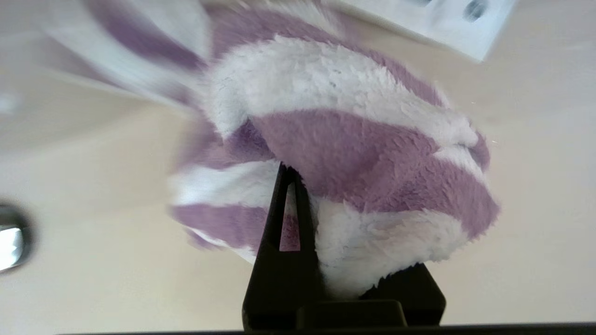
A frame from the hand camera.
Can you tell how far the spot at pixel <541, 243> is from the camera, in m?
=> about 0.212 metres
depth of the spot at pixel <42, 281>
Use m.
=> about 0.276 metres
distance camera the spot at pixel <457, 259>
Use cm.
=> about 21.6 centimetres
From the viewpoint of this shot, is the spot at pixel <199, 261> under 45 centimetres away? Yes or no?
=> yes
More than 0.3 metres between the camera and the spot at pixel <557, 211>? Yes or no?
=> no
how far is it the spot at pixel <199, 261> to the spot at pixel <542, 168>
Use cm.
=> about 26.9 centimetres
